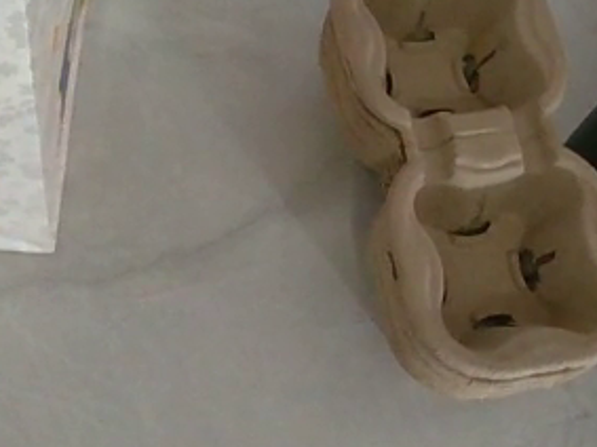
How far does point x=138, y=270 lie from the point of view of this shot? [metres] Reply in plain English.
The distance between the lens and point x=138, y=270 is 0.406 metres.
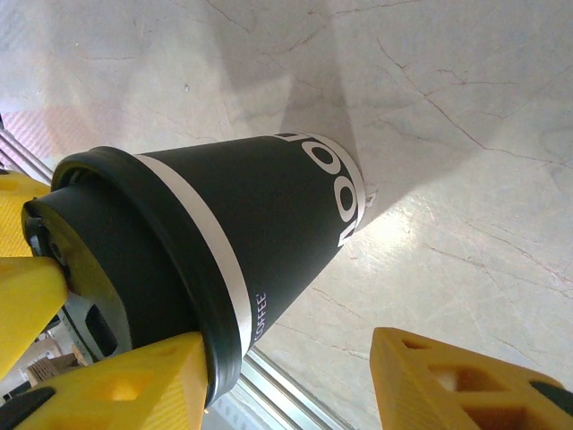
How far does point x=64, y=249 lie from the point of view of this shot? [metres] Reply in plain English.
The distance between the lens and point x=64, y=249 is 0.096 metres.
